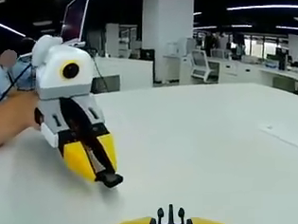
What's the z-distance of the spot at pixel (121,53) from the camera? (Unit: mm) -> 5668 millimetres
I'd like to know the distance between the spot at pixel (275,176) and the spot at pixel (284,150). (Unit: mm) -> 91 millimetres
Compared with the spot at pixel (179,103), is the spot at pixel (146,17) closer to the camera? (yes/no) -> No
